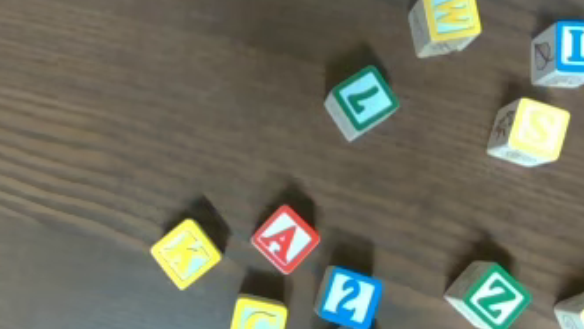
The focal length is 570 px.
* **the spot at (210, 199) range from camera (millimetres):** 354
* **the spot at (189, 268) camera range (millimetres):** 318
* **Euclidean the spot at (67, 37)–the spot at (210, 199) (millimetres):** 139
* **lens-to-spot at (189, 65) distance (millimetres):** 365
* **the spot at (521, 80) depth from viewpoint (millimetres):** 382
